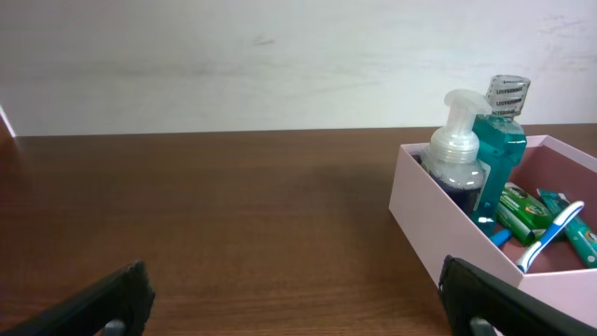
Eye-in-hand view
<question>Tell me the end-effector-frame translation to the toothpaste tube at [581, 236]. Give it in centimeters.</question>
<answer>28.4 to the right, then 12.2 down, then 17.2 forward</answer>
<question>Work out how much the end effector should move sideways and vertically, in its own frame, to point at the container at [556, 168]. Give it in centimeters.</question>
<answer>31.2 to the right, then 8.8 down</answer>
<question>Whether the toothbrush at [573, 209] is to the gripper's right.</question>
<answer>yes</answer>
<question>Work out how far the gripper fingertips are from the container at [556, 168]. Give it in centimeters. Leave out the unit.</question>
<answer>41.4</answer>
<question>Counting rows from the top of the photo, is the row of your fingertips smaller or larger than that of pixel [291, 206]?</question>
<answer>larger</answer>
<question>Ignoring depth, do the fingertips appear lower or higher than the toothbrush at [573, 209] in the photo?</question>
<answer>lower</answer>
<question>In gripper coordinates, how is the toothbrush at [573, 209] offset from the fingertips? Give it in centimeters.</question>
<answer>28.5 to the right, then 10.3 down, then 19.2 forward</answer>
